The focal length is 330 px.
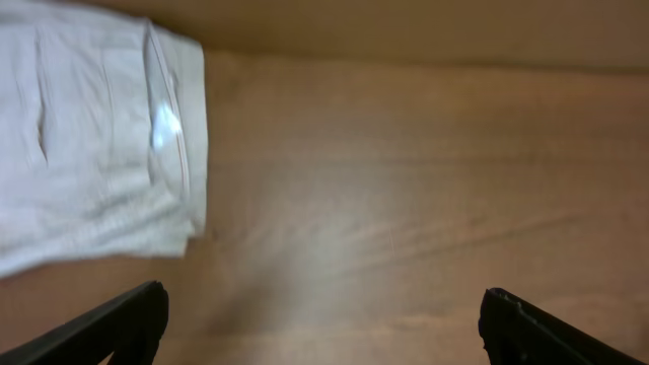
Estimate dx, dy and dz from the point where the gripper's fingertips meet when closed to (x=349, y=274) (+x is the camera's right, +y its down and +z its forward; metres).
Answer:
(0.030, 0.082, 0.327)

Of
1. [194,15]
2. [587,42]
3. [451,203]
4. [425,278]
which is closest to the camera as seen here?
[194,15]

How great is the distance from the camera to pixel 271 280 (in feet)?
1.32

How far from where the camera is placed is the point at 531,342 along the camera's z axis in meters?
0.07

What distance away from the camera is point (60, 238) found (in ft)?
1.06

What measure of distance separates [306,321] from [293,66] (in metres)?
0.35

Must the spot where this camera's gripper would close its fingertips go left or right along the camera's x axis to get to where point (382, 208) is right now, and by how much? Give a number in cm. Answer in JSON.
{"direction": "right", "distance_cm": 7.8}

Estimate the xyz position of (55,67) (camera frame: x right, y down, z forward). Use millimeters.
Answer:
(-275, -118, 329)

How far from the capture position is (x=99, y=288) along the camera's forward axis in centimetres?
36.7

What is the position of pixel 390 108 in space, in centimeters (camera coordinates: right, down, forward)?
(9.6, -11.2, 49.4)

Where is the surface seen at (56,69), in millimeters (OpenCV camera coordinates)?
(-274, -116, 330)

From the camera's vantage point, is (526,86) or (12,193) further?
(526,86)

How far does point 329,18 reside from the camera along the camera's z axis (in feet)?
1.36

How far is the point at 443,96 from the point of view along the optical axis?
51.7cm

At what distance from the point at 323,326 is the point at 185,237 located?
0.641 ft

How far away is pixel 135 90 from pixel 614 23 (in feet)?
2.10

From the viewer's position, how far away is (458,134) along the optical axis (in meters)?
0.51

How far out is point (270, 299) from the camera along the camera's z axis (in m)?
0.40

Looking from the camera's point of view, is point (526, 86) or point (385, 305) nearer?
point (385, 305)

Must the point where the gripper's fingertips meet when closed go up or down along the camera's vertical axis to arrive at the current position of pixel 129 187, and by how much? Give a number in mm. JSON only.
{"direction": "up", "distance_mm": 30}

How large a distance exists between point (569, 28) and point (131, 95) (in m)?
0.59

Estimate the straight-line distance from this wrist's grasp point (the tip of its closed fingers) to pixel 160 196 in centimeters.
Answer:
30.3

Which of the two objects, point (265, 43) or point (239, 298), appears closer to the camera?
point (239, 298)

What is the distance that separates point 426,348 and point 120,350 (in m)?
0.42

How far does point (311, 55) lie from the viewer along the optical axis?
490mm

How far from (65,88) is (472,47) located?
0.53 meters

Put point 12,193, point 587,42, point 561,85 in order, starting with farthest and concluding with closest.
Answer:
point 561,85
point 587,42
point 12,193
